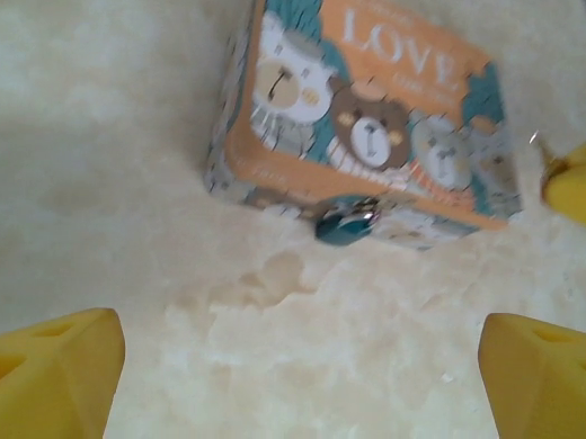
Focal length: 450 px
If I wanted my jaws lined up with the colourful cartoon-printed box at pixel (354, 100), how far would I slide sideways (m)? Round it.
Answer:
right 0.03
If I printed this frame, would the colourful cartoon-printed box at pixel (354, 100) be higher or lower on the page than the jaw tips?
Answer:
higher
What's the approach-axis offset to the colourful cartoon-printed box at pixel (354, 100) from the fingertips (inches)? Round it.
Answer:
6
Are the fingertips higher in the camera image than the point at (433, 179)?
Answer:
no
